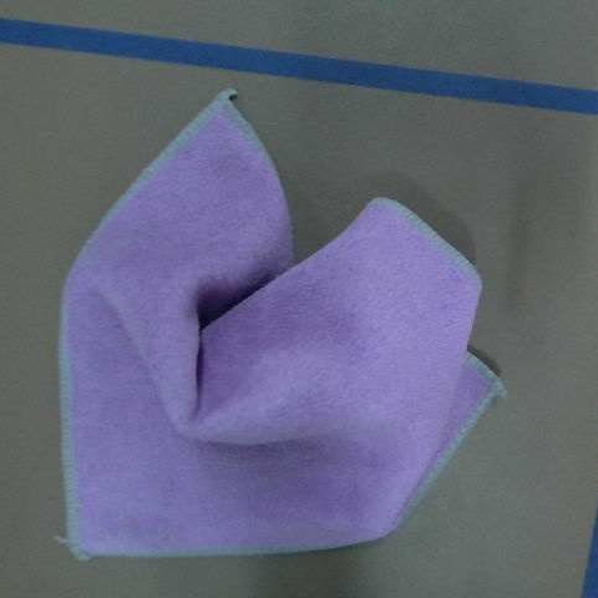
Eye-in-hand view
<question>Find the true width of the rumpled purple cloth. Answer in a sentence.</question>
<answer>In reality, the rumpled purple cloth is 17.6cm wide.</answer>
